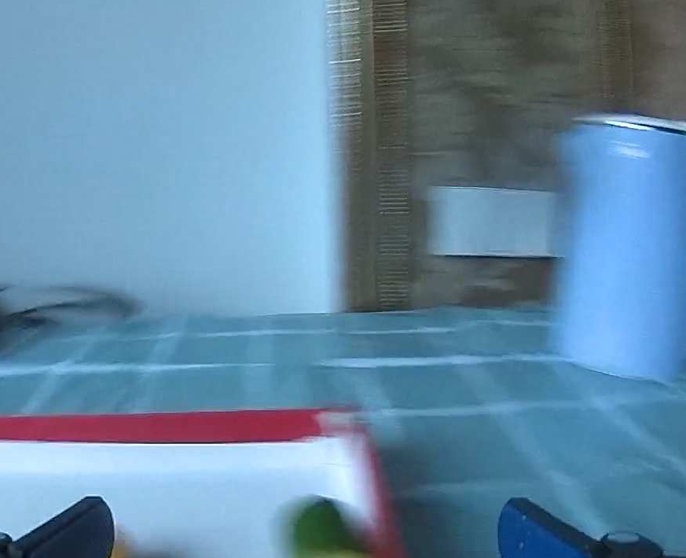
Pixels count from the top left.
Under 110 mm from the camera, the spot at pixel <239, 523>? no
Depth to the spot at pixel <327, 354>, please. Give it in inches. It's roughly 20.9 in from the lens.
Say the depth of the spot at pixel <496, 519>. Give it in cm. It's roughly 27.7 cm from the lens.
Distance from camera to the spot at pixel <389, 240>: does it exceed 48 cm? yes
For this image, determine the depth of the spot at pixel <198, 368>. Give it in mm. I'd say 495 mm.
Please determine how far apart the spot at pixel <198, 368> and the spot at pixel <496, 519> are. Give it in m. I'd say 0.304 m.
